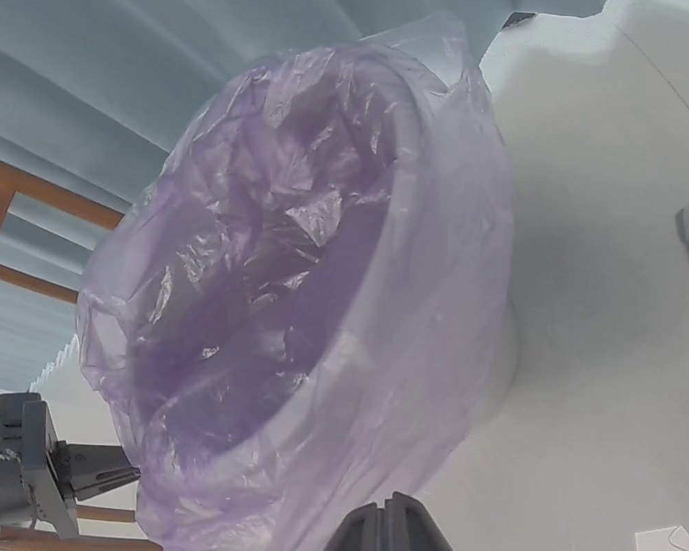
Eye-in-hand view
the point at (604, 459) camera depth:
20.6 cm.
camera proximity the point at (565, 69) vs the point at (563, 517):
The point at (563, 517).
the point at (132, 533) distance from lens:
57.6 cm.
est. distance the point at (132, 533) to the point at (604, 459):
84.5 cm.
